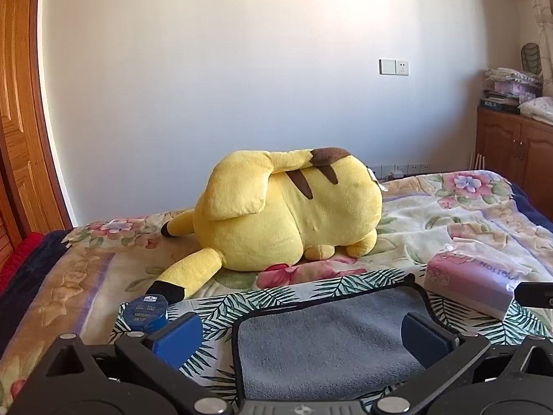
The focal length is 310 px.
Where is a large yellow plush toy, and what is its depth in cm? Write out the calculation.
Position in the image: (292, 207)
Endpoints: (241, 151), (270, 268)
Size in pixels = sqrt((270 - 241)^2 + (268 - 151)^2) = 121 px
Actual size ≈ 22.7 cm
Distance = focal length * actual size / size in pixels = 310 * 22.7 / 121 = 58.2 cm
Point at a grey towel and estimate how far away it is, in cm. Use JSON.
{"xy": [331, 346], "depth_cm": 38.2}
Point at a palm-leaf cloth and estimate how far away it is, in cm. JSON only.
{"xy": [343, 284], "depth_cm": 51.0}
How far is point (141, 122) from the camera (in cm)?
131.2
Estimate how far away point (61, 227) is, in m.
1.314
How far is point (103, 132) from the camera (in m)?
1.284
